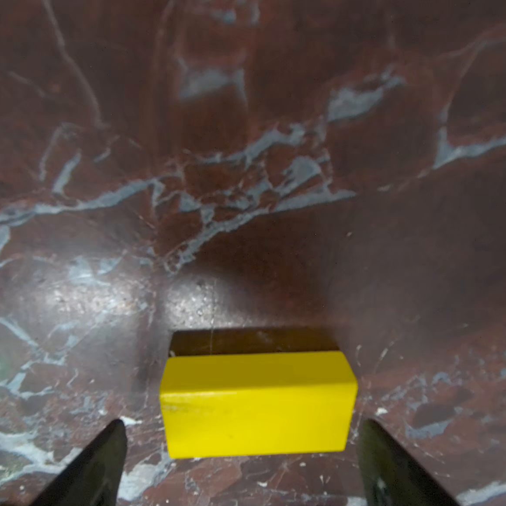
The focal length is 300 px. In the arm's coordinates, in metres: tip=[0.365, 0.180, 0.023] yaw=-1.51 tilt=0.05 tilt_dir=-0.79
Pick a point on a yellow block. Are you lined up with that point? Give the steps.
Yellow block: pixel (258, 404)
Going straight down, the gripper lands at: (243, 429)
Gap right in the image ~ 0.005 m
Gap up in the image ~ 0.011 m
Image right, in the arm's axes = (cos(yaw), sin(yaw)) = (cos(-1.51), sin(-1.51)) = (0.061, -0.998)
Image up, in the arm's axes = (-sin(yaw), cos(yaw)) = (0.998, 0.061)
Move = gap right * image right + gap up * image up = 0.005 * (0.061, -0.998) + 0.011 * (0.998, 0.061) = (0.011, -0.004) m
Target = tip + move = (0.365, 0.180) + (0.011, -0.004) = (0.376, 0.176) m
Length of the move = sqrt(0.011**2 + (-0.004)**2) = 0.012 m
Lined up (within 0.02 m)? 0.012 < 0.02, so yes
